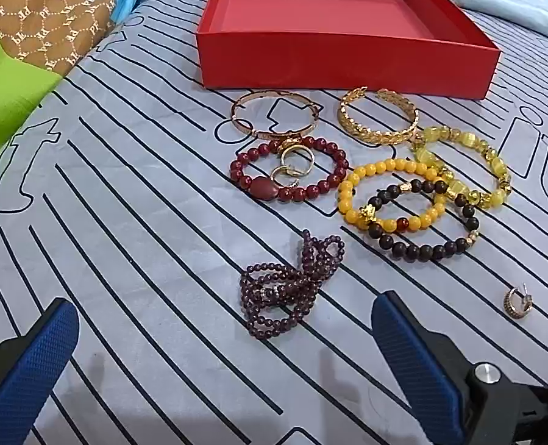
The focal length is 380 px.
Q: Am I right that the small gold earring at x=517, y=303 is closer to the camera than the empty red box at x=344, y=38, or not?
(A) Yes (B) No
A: (A) Yes
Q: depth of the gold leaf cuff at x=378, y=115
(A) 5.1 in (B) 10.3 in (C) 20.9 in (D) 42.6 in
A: (B) 10.3 in
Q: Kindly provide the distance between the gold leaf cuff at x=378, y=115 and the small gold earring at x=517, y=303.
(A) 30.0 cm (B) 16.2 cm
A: (B) 16.2 cm
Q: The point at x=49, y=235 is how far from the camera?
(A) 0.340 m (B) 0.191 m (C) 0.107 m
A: (B) 0.191 m
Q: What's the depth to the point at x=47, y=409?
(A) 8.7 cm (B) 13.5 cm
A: (B) 13.5 cm
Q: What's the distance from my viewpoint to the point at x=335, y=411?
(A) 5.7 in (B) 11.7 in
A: (A) 5.7 in
